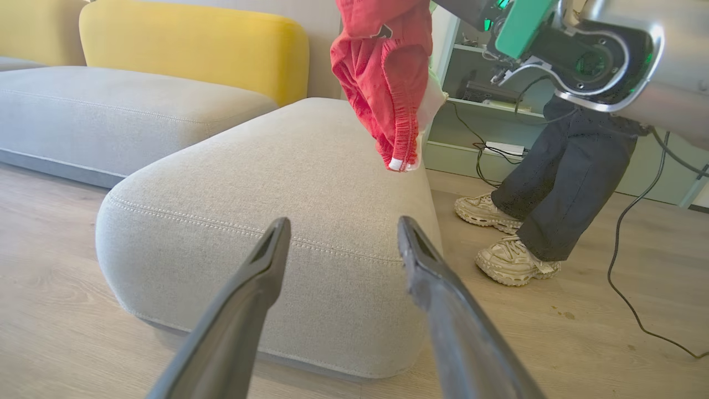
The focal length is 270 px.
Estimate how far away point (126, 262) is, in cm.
40.9
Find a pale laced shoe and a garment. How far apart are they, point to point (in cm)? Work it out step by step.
Pale laced shoe: pixel (505, 261), depth ≈ 83.7 cm
Garment: pixel (555, 192), depth ≈ 76.5 cm
Difference across the image ≈ 24.1 cm
Depth difference = 83.7 - 76.5 = 7.2 cm
Total distance = sqrt(difference across the image^2 + depth difference^2) = sqrt(24.1^2 + 7.2^2) = 25.2 cm
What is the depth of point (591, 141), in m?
0.690
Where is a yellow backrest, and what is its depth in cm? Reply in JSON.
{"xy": [232, 47], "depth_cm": 117.1}
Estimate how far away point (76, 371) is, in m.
0.471
